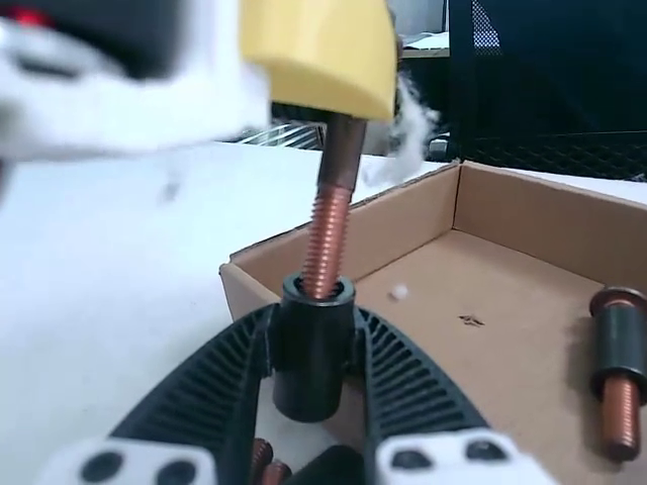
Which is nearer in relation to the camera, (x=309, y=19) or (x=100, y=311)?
(x=309, y=19)

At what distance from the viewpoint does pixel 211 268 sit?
0.257m

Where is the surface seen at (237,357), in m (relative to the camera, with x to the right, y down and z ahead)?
(-0.021, 0.025, 0.101)

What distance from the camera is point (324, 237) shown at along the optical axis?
111 mm

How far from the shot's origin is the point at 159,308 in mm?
226

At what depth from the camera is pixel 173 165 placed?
17.64 inches

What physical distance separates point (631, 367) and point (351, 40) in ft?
0.429

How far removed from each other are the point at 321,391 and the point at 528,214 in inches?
5.86

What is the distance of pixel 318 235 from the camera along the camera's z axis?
0.365 ft

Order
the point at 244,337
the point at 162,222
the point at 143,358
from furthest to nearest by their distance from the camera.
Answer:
the point at 162,222
the point at 143,358
the point at 244,337

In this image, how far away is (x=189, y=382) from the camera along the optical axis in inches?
3.68

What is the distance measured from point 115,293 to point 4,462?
10.2cm

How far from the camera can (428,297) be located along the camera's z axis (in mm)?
204

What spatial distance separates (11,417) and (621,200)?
255 mm

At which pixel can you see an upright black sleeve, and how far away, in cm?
[307,373], 11.4 cm

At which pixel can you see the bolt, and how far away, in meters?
(329, 237), 0.111 meters

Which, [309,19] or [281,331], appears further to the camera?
[281,331]

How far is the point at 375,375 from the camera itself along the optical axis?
96 millimetres

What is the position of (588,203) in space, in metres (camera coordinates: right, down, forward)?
(0.109, -0.017, 0.196)
